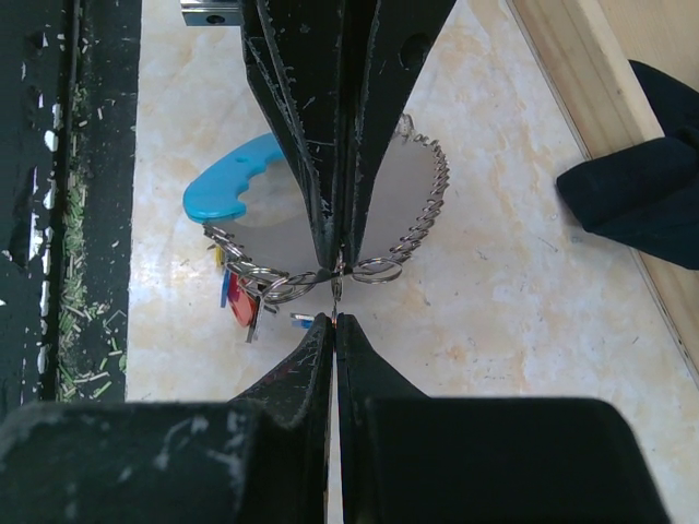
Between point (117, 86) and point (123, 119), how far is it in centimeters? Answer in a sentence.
A string stretched from point (123, 119) to point (117, 86) would measure 2.2 cm.

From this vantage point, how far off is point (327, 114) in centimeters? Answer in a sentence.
Seen from the camera, point (327, 114) lies at a depth of 11.0 cm.

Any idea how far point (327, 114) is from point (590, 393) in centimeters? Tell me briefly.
As the crow flies, point (327, 114) to point (590, 393) is 30.5 cm.

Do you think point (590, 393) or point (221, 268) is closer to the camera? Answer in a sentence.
Out of point (590, 393) and point (221, 268), closest to the camera is point (221, 268).

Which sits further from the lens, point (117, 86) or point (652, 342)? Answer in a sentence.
Out of point (652, 342) and point (117, 86), the one further from the camera is point (652, 342).

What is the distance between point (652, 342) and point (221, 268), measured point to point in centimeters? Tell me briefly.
The straight-line distance between point (652, 342) and point (221, 268) is 32.8 cm.

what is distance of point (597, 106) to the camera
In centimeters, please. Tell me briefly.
The camera's distance to point (597, 106) comes out to 30.0 cm.

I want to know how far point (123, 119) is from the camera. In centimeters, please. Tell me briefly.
Point (123, 119) appears at a camera distance of 27.0 cm.

